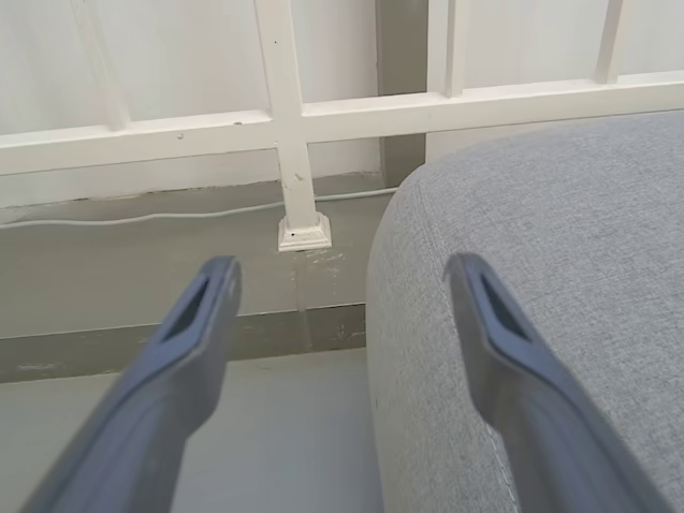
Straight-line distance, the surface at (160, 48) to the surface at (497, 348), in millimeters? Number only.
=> 847
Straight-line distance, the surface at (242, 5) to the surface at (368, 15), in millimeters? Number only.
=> 195
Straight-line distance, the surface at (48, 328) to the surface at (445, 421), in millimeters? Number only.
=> 553
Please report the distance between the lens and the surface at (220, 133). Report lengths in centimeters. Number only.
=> 61.9
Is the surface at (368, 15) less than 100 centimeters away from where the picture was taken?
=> Yes.
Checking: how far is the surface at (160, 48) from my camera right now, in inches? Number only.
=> 31.4
